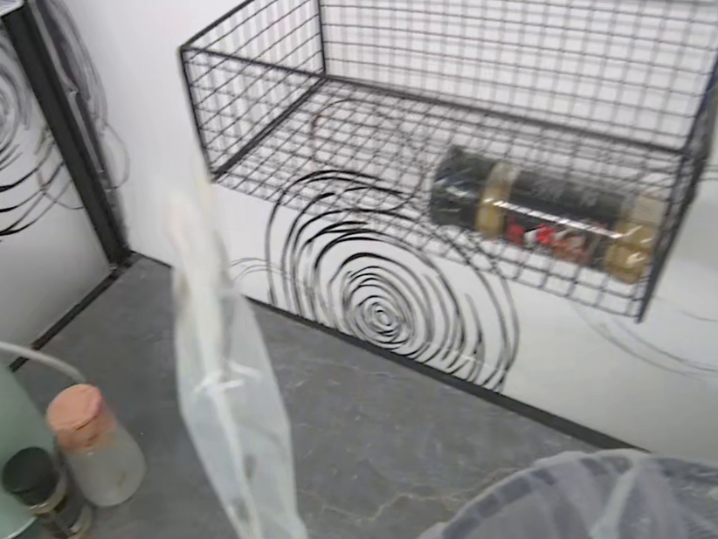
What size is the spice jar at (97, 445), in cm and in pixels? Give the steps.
True size: about 12.1 cm
Opposite edges: (64, 389), (128, 498)
Apparent size = sqrt((128 - 64)^2 + (498 - 389)^2) = 126 px
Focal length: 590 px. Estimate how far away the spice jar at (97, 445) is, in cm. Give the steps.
Distance = focal length * true size / apparent size = 590 * 12.1 / 126 = 56.7 cm
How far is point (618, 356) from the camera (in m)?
0.534
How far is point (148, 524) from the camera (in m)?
0.554
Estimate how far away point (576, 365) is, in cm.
56.5
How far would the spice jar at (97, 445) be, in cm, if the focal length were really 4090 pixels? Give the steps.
Distance = focal length * true size / apparent size = 4090 * 12.1 / 126 = 392.8 cm
